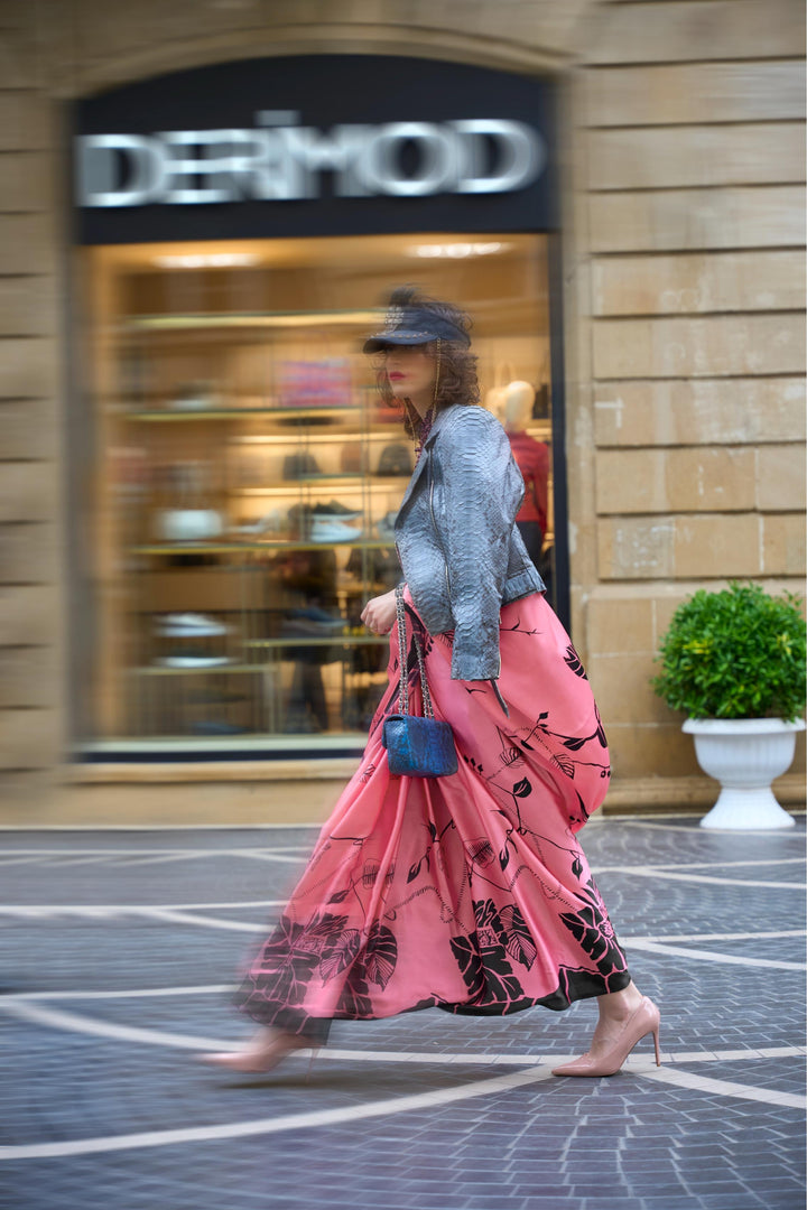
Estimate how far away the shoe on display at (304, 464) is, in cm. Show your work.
Opposite edges: (282, 470), (321, 470)
Actual span ~ 24.3 cm
Apparent span = 321 - 282 = 39 px
Focal length ~ 1400 px
Depth = focal length * actual span / apparent span = 1400 * 24.3 / 39 = 872.3 cm
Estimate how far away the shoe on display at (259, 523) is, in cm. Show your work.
Opposite edges: (233, 531), (285, 514)
Actual span ~ 34.1 cm
Apparent span = sqrt((285 - 233)**2 + (531 - 514)**2) = 55 px
Depth = focal length * actual span / apparent span = 1400 * 34.1 / 55 = 868.0 cm
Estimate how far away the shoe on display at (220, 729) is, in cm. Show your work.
Opposite edges: (191, 729), (249, 729)
Actual span ~ 35.4 cm
Apparent span = 249 - 191 = 58 px
Depth = focal length * actual span / apparent span = 1400 * 35.4 / 58 = 854.5 cm
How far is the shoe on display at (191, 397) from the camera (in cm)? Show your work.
Opposite edges: (168, 403), (221, 397)
Actual span ~ 33.4 cm
Apparent span = sqrt((221 - 168)**2 + (403 - 397)**2) = 53 px
Depth = focal length * actual span / apparent span = 1400 * 33.4 / 53 = 882.3 cm
